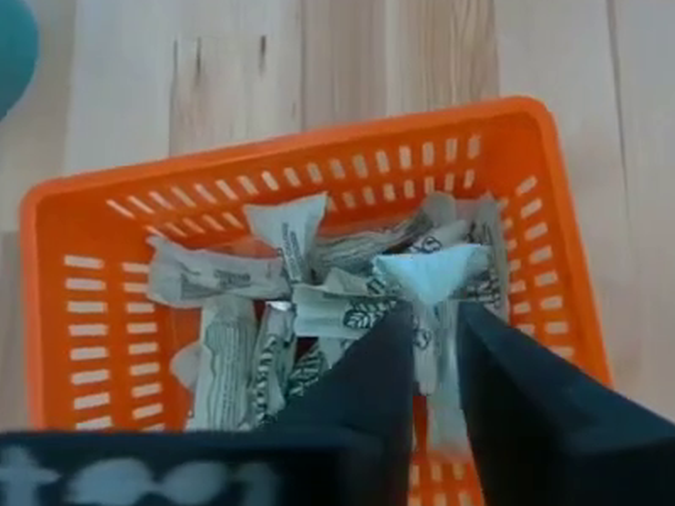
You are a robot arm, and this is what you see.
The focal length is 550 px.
* **gripper advance to level with the orange bin at 301,176:** 6.5cm
* **lateral gap to the orange bin at 301,176:** 3.7cm to the left
